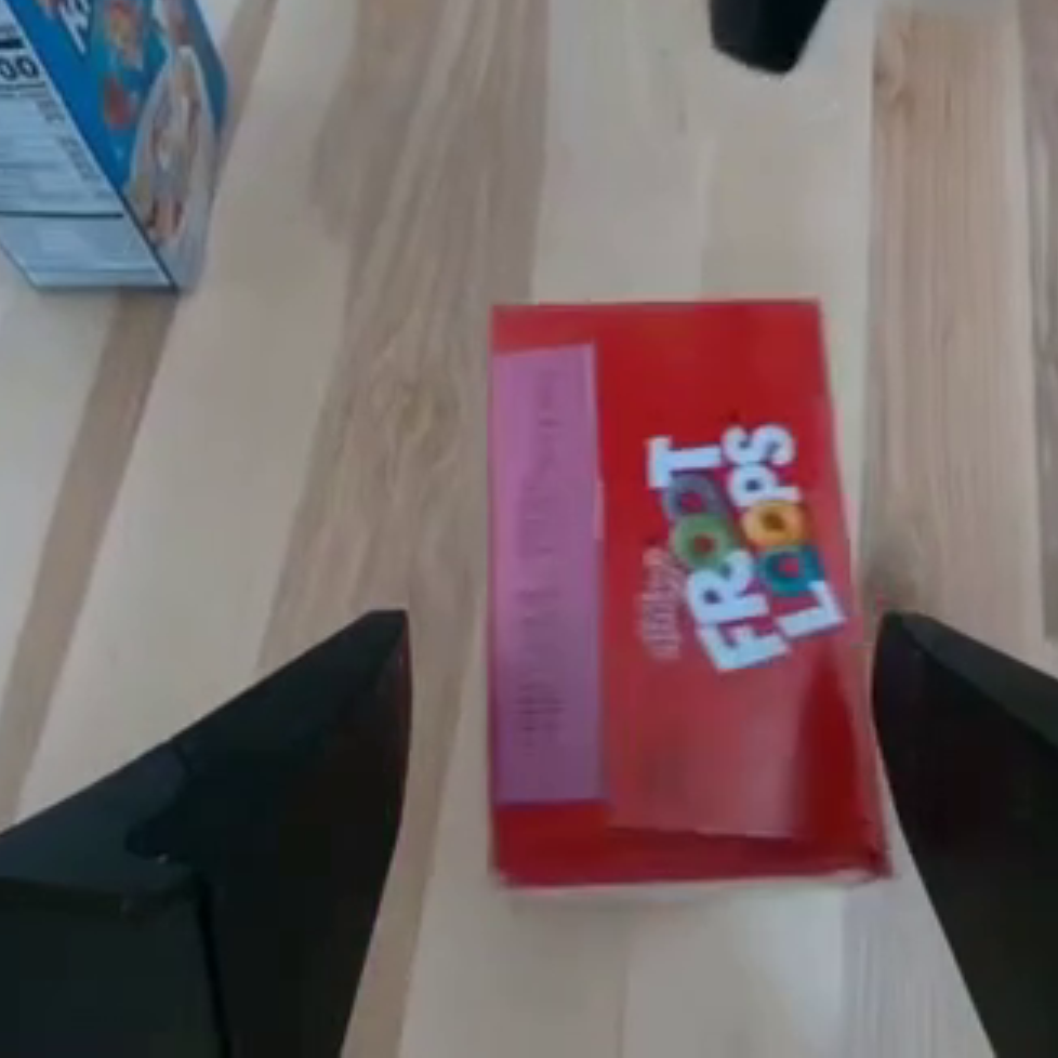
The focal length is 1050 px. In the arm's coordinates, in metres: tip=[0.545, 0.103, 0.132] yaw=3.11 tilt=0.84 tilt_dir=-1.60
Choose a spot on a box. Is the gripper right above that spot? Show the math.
Box: pixel (1, 1)
Going straight down, the gripper lands at: (650, 685)
Gap right in the image ≈ -0.111 m
Gap up in the image ≈ 0.129 m
Image right, in the arm's axes = (cos(yaw), sin(yaw)) = (cos(3.11), sin(3.11)) = (-1.000, 0.032)
Image up, in the arm's axes = (-sin(yaw), cos(yaw)) = (-0.032, -1.000)
Move = gap right × image right + gap up × image up = -0.111 × (-1.000, 0.032) + 0.129 × (-0.032, -1.000) = (0.107, -0.133) m
Goal = tip + move = (0.545, 0.103) + (0.107, -0.133) = (0.652, -0.030) m
Distance to move = √(0.107² + (-0.133)²) = 0.171 m
Lined up (within 0.02 m)? 0.171 ≥ 0.02, so no
